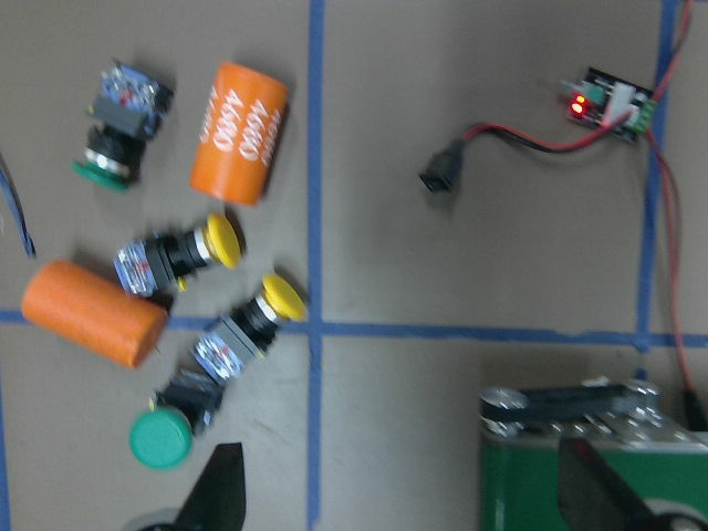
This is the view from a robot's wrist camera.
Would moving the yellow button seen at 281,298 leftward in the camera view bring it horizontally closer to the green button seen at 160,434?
yes
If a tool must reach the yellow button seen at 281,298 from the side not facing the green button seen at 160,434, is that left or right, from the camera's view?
right
